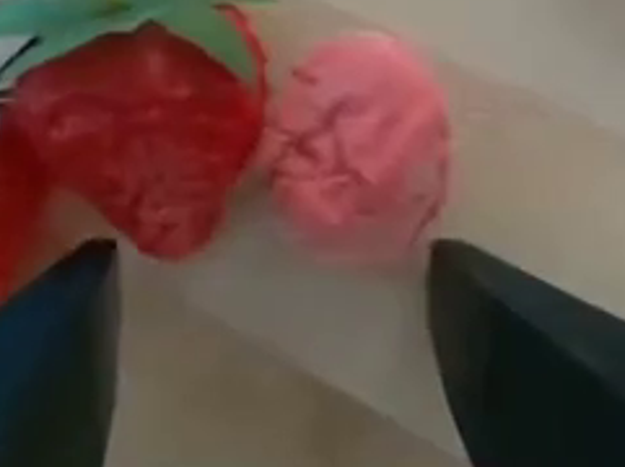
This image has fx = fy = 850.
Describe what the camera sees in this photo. Two dark gripper fingers reach in from the bottom corners over a pale beige surface. Near the top are a shiny, wrinkled red item with green leaf-like parts and a round, crinkled pink item, with more red at the left edge. The picture is somewhat blurry.
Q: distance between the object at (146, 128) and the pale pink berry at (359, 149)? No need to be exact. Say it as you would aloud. twenty-six millimetres
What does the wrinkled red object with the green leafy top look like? A strawberry-shaped wrapped item
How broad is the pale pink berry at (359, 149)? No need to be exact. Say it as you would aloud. twenty-four millimetres
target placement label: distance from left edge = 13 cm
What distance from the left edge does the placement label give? The label gives a distance of 13 cm from the left edge.
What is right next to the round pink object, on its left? A shiny red object with a green top is to the left of the pink one.
